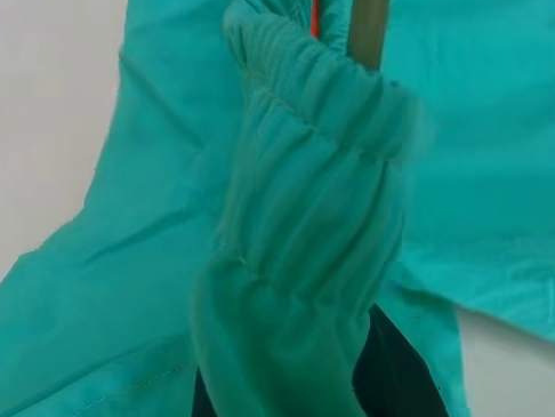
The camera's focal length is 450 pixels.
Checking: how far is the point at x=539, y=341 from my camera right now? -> 15.3cm
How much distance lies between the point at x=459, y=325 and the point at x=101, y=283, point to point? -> 12.2cm
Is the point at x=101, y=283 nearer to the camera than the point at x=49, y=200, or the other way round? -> The point at x=101, y=283
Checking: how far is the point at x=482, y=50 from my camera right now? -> 16.4cm
